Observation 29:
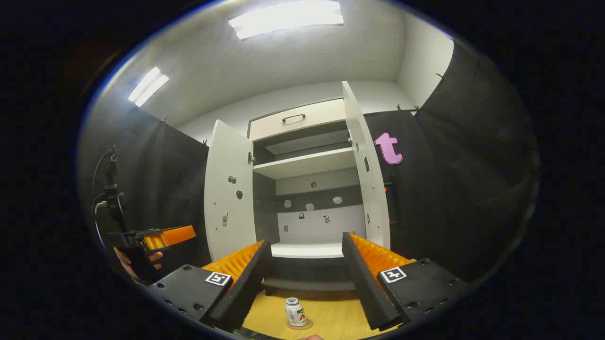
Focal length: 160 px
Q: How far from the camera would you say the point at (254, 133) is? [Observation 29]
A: 75.5 cm.
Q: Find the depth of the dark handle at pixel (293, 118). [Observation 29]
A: 72.1 cm.
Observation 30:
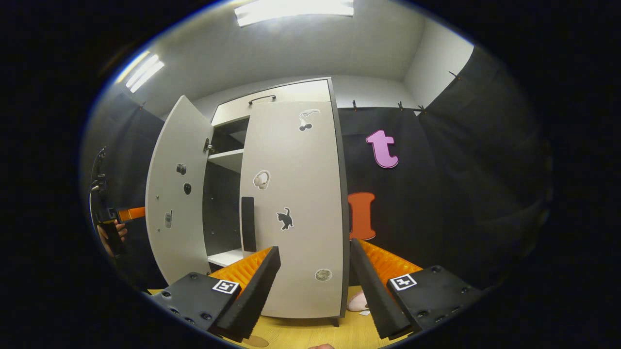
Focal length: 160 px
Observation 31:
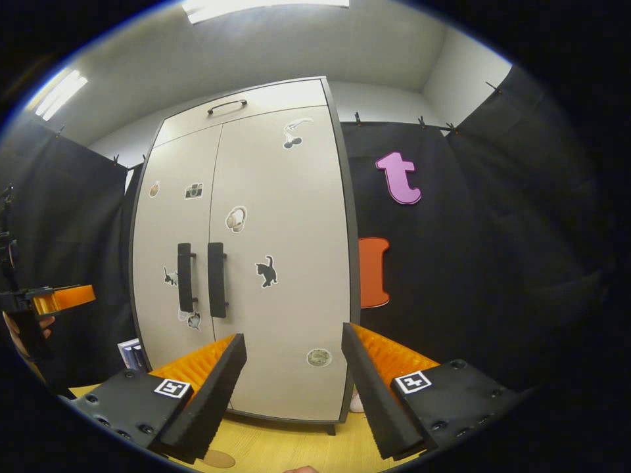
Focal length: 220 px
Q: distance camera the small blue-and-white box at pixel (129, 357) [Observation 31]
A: 28.2 cm.
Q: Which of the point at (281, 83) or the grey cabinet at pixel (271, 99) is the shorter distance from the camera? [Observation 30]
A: The grey cabinet at pixel (271, 99).
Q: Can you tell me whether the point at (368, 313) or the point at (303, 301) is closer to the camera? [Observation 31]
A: The point at (303, 301).
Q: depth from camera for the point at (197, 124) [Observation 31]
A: 45.6 cm.
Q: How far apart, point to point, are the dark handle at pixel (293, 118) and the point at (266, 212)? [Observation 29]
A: 60.3 cm.
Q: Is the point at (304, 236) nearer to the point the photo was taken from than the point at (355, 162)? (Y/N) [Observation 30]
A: Y.
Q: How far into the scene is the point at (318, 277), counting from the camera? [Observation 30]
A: 33.1 cm.
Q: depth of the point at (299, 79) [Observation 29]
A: 191.0 cm.
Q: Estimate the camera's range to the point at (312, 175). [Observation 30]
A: 40.9 cm.
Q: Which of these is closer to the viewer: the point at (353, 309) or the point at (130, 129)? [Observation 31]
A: The point at (353, 309).
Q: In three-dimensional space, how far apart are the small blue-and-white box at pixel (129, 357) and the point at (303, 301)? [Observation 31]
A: 49.2 cm.
